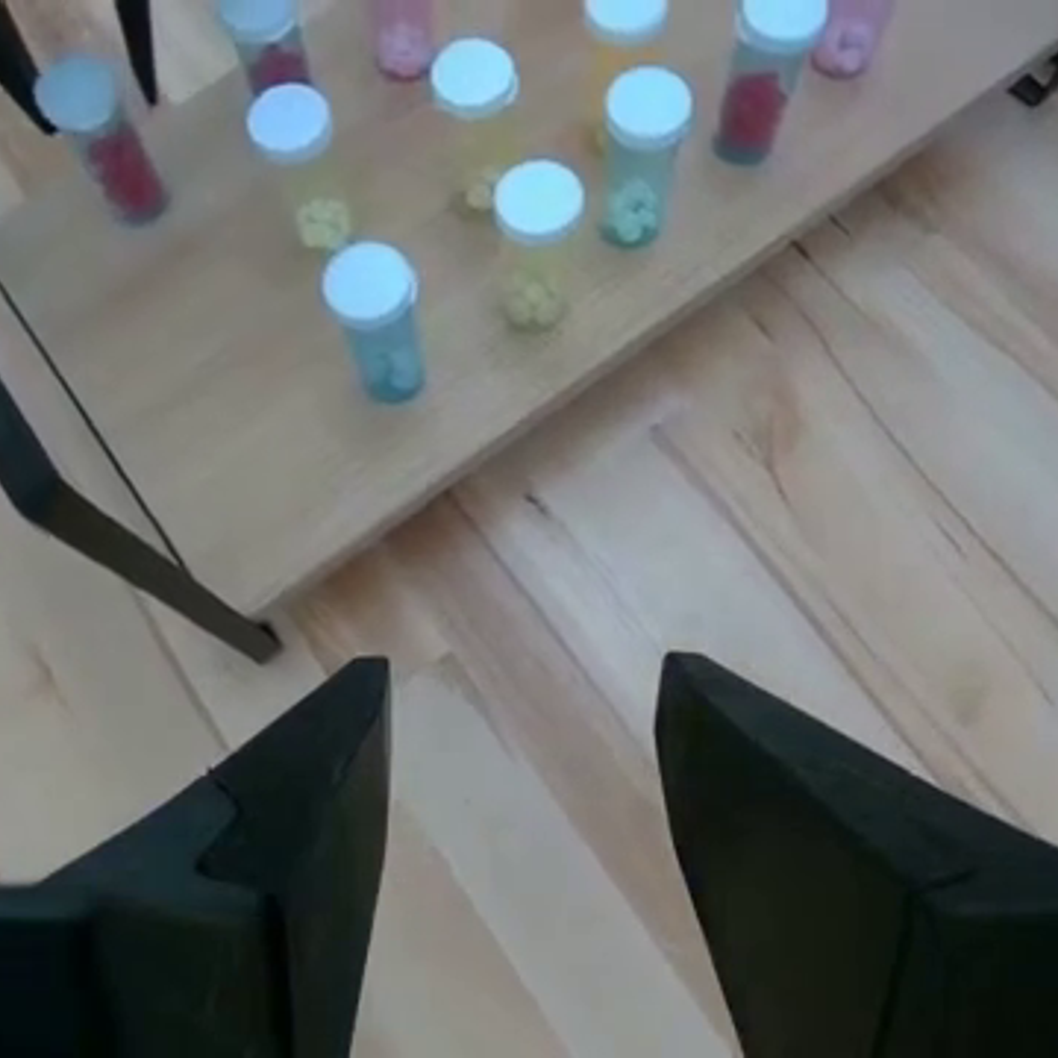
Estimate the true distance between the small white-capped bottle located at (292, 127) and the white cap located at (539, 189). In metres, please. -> 0.082 meters
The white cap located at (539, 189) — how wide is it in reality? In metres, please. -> 0.027 meters
